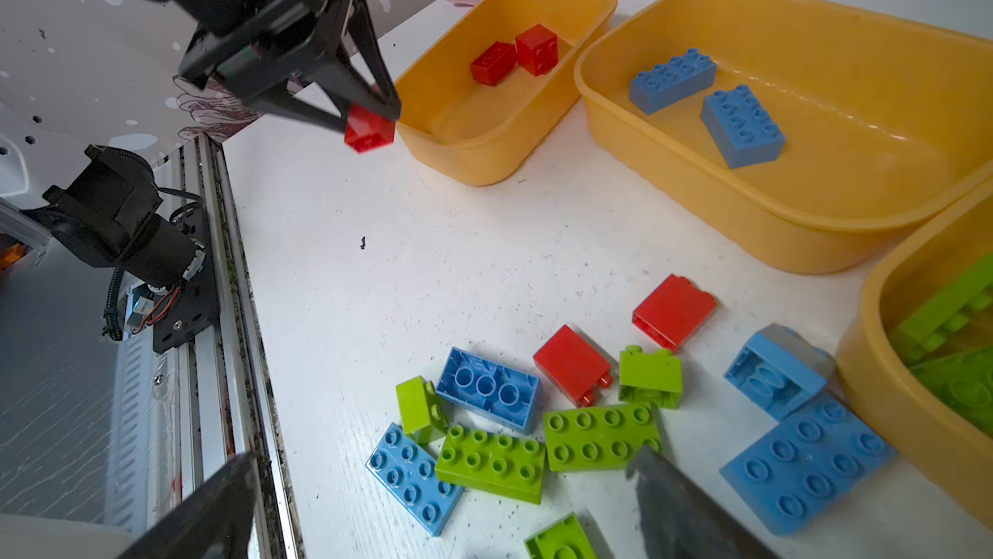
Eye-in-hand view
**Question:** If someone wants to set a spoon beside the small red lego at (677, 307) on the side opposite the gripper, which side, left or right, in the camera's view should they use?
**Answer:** right

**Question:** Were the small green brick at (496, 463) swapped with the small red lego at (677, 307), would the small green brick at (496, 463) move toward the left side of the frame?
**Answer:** no

